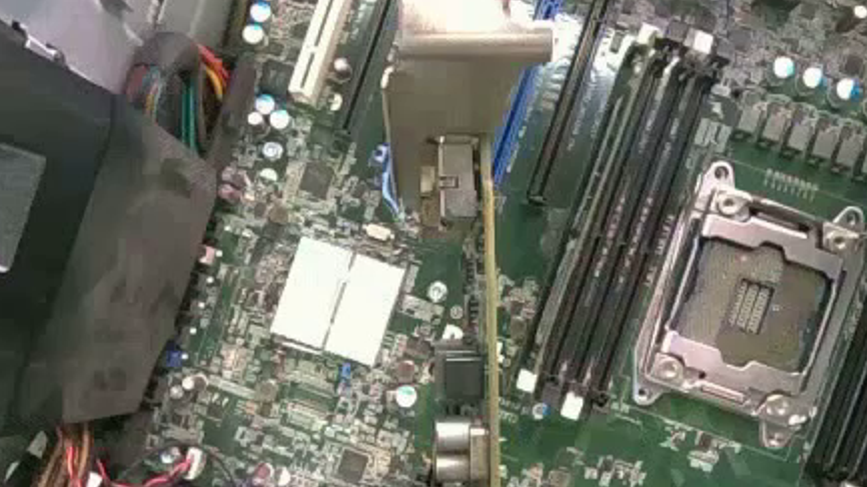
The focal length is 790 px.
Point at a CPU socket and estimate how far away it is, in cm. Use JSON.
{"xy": [745, 315], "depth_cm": 35.7}
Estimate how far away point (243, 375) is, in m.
0.35
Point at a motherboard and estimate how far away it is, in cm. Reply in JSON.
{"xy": [759, 89], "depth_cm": 35.8}
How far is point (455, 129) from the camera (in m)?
0.14
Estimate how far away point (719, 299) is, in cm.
35.7
